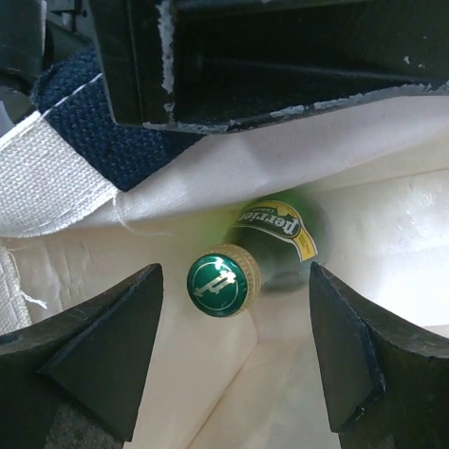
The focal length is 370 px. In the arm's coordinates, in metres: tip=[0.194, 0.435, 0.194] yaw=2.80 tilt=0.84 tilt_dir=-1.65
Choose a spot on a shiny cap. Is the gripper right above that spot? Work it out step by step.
Shiny cap: at (224, 277)
Where the gripper would land: (234, 271)
Gap right in the image ~ -0.002 m
Gap up in the image ~ -0.001 m
Image right, in the arm's axes = (cos(yaw), sin(yaw)) = (cos(2.80), sin(2.80)) = (-0.942, 0.335)
Image up, in the arm's axes = (-sin(yaw), cos(yaw)) = (-0.335, -0.942)
Move = gap right * image right + gap up * image up = -0.002 * (-0.942, 0.335) + (-0.001) * (-0.335, -0.942) = (0.002, 0.000) m
New position = tip + move = (0.194, 0.435) + (0.002, 0.000) = (0.196, 0.435) m
Distance to move = sqrt(0.002**2 + 0.000**2) = 0.002 m
Lined up (within 0.02 m)? 0.002 < 0.02, so yes
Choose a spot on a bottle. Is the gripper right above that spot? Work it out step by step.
Bottle: at (279, 233)
Where the gripper would land: (234, 271)
Gap right in the image ~ 0.008 m
Gap up in the image ~ 0.011 m
Image right, in the arm's axes = (cos(yaw), sin(yaw)) = (cos(2.80), sin(2.80)) = (-0.942, 0.335)
Image up, in the arm's axes = (-sin(yaw), cos(yaw)) = (-0.335, -0.942)
Move = gap right * image right + gap up * image up = 0.008 * (-0.942, 0.335) + 0.011 * (-0.335, -0.942) = (-0.011, -0.008) m
New position = tip + move = (0.194, 0.435) + (-0.011, -0.008) = (0.183, 0.427) m
Distance to move = sqrt((-0.011)**2 + (-0.008)**2) = 0.014 m
Lined up (within 0.02 m)? 0.014 < 0.02, so yes
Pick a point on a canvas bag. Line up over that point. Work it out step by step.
Canvas bag: at (29, 217)
Where the gripper would land: (234, 271)
Gap right in the image ~ -0.032 m
Gap up in the image ~ 0.025 m
Image right, in the arm's axes = (cos(yaw), sin(yaw)) = (cos(2.80), sin(2.80)) = (-0.942, 0.335)
Image up, in the arm's axes = (-sin(yaw), cos(yaw)) = (-0.335, -0.942)
Move = gap right * image right + gap up * image up = -0.032 * (-0.942, 0.335) + 0.025 * (-0.335, -0.942) = (0.022, -0.034) m
New position = tip + move = (0.194, 0.435) + (0.022, -0.034) = (0.216, 0.401) m
Distance to move = sqrt(0.022**2 + (-0.034)**2) = 0.040 m
Lined up already (within 0.02 m)? 0.040 >= 0.02, so no
